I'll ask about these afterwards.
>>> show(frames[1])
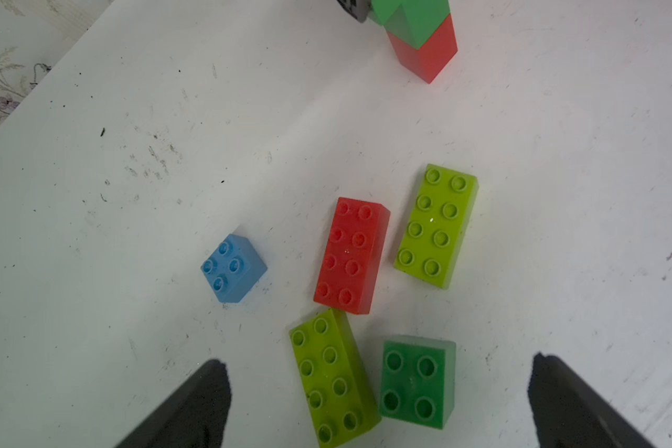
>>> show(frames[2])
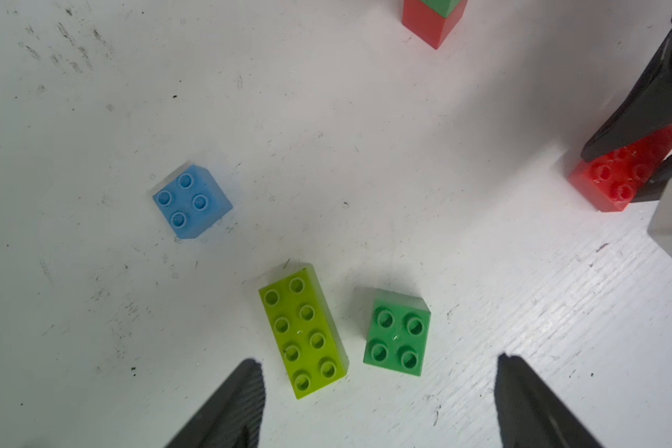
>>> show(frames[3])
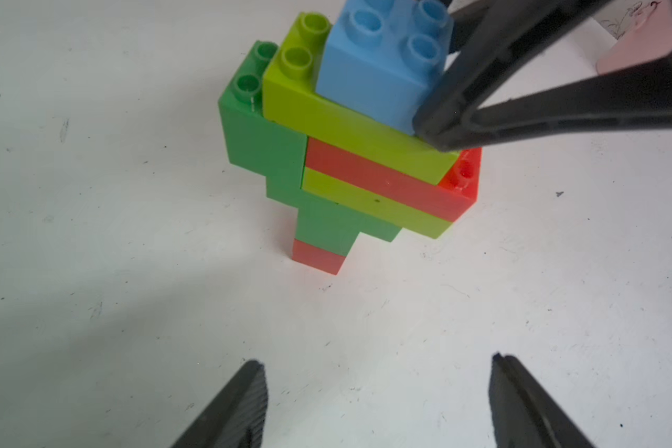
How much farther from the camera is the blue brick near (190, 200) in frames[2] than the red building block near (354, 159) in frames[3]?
0.105 meters

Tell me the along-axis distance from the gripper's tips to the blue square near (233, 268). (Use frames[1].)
0.128 meters

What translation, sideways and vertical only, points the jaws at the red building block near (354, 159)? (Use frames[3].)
left by 0.010 meters; up by 0.040 meters

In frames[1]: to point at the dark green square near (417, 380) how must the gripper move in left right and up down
right by 0.016 meters; down by 0.070 meters

